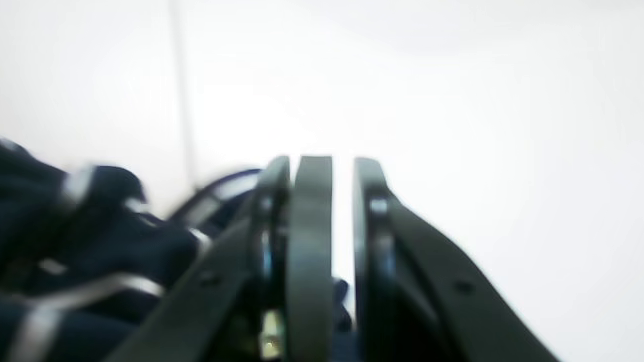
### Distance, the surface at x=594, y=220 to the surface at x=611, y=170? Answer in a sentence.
A straight line from the surface at x=594, y=220 to the surface at x=611, y=170 would be 29 millimeters long.

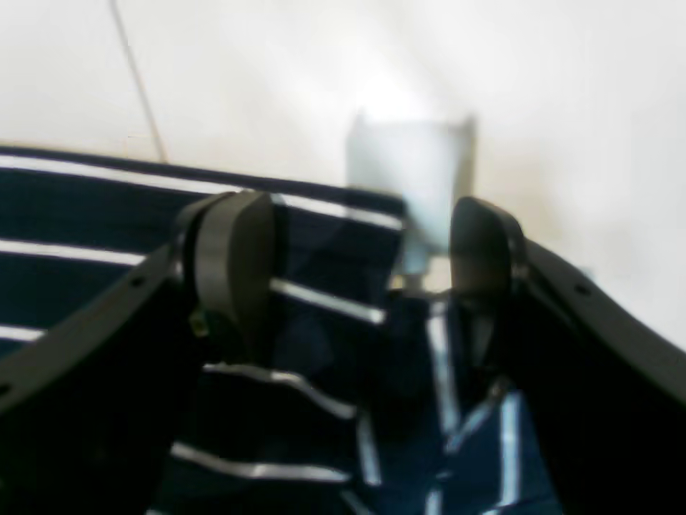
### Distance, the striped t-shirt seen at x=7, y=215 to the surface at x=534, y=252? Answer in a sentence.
A straight line from the striped t-shirt seen at x=7, y=215 to the surface at x=534, y=252 would be 147 millimeters long.

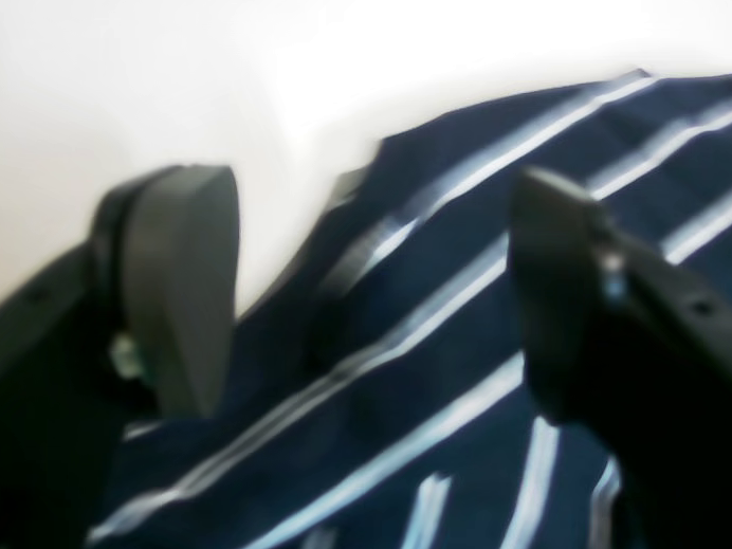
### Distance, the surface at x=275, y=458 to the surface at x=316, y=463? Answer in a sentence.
A straight line from the surface at x=275, y=458 to the surface at x=316, y=463 would be 13 millimeters long.

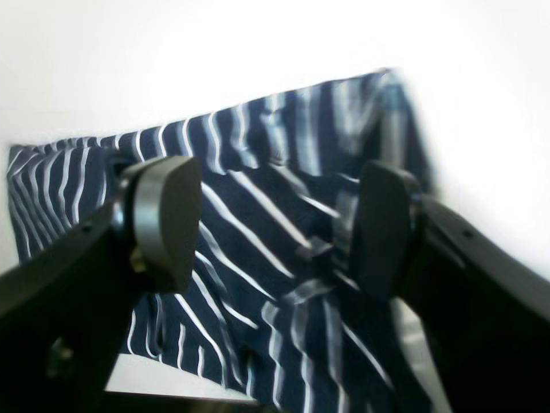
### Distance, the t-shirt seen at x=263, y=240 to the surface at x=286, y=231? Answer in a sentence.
A straight line from the t-shirt seen at x=263, y=240 to the surface at x=286, y=231 would be 20 millimeters long.

